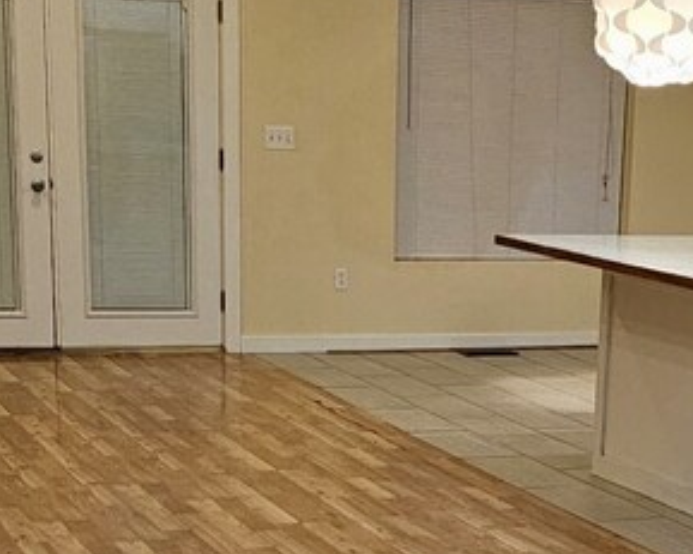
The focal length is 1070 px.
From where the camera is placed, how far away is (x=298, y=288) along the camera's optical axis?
568cm

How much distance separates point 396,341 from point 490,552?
2759mm

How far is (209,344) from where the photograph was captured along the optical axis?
5596mm

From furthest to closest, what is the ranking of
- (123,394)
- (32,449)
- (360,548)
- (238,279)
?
(238,279) > (123,394) > (32,449) > (360,548)

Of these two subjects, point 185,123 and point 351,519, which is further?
point 185,123

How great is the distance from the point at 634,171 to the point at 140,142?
2840 mm

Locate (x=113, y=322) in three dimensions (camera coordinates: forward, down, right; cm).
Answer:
(542, 23, -119)

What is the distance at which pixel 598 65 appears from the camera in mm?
6084

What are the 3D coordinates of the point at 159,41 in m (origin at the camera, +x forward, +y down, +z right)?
(5.23, -1.17, -0.94)

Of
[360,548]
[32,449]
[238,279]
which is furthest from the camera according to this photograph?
[238,279]

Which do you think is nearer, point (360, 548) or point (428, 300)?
point (360, 548)

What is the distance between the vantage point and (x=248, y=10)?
5.33 metres

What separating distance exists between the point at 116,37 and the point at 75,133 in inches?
20.3

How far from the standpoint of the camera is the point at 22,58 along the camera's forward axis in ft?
16.3

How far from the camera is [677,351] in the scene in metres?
3.60

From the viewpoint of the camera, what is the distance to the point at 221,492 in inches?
140

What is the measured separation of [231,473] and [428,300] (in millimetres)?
2426

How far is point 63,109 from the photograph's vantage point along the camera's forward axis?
5.10 m

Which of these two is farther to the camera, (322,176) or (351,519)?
(322,176)

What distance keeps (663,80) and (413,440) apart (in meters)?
1.65

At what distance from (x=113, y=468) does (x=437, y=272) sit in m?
2.66

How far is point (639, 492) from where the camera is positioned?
3.76 m

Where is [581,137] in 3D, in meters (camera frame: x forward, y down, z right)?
(6.14, -0.79, 1.32)
